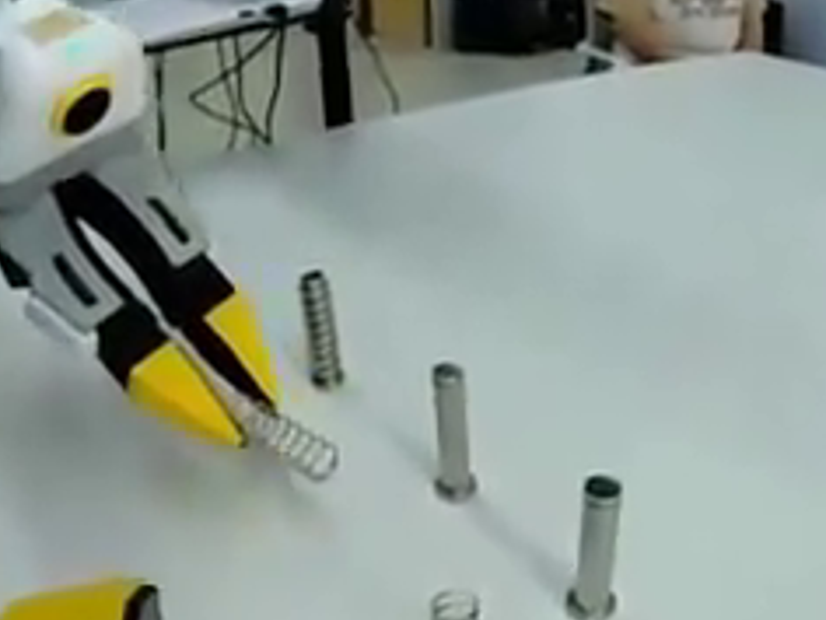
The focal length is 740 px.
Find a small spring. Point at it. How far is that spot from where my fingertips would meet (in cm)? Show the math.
Where the fingertips would meet: at (511, 618), depth: about 12.5 cm
Small spring: at (299, 446), depth: about 27.3 cm
Forward = object depth - fingertip depth = 27.3 - 12.5 = 14.8 cm
Right of the fingertips: about -7.7 cm
Down from the fingertips: about 0.2 cm
Total distance = sqrt(forward^2 + right^2 + down^2) = sqrt(14.8^2 + (-7.7)^2 + 0.2^2) = 16.7 cm
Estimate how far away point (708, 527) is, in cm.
26.4
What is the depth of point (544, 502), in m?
0.281
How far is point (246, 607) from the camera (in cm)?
23.2
